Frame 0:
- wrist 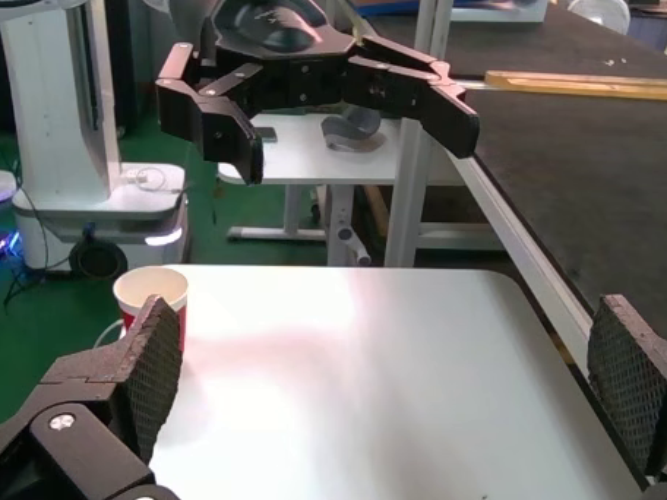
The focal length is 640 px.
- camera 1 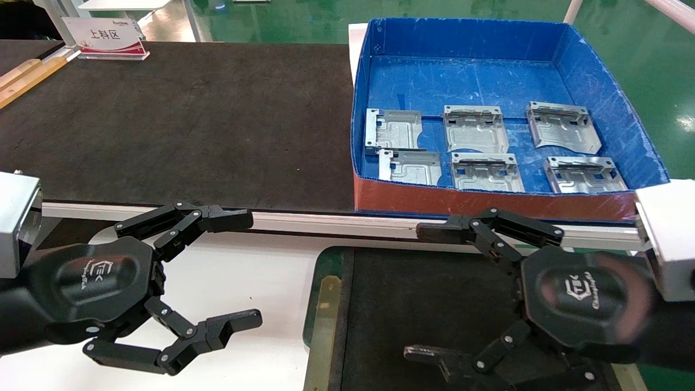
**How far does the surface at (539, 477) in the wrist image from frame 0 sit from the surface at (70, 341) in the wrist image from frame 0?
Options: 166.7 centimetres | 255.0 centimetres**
166.7 centimetres

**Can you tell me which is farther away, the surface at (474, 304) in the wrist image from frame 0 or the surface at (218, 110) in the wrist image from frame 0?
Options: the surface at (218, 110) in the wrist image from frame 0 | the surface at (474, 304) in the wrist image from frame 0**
the surface at (474, 304) in the wrist image from frame 0

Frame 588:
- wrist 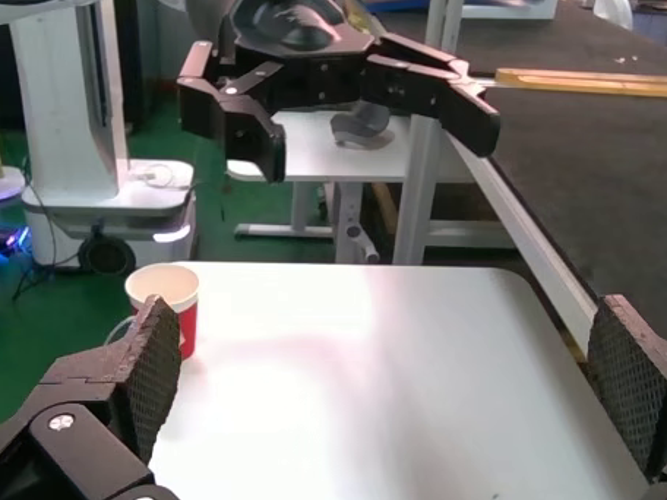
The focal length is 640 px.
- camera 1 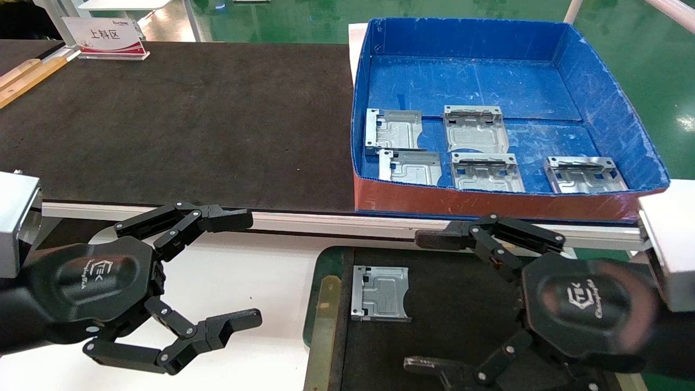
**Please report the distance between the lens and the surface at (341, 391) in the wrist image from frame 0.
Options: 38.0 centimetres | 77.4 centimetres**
77.4 centimetres

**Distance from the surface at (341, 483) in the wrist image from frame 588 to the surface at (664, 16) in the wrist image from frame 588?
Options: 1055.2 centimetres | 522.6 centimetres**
522.6 centimetres

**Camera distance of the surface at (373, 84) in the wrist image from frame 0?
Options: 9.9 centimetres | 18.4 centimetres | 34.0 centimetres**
34.0 centimetres

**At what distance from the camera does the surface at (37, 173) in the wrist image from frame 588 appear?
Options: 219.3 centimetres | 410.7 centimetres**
219.3 centimetres

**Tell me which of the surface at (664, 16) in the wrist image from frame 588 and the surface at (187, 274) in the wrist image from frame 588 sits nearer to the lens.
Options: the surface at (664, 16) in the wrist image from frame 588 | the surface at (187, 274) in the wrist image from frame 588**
the surface at (187, 274) in the wrist image from frame 588

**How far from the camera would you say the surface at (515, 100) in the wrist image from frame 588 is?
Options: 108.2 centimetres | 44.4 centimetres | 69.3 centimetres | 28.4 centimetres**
108.2 centimetres

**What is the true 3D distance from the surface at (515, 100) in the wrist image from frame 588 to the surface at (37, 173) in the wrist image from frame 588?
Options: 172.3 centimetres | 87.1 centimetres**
172.3 centimetres

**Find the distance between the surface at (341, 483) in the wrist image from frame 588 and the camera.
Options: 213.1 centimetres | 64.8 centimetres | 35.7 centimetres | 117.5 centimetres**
64.8 centimetres

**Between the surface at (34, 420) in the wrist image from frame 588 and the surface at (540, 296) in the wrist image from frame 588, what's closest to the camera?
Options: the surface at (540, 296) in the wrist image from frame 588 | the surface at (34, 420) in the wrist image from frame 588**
the surface at (34, 420) in the wrist image from frame 588

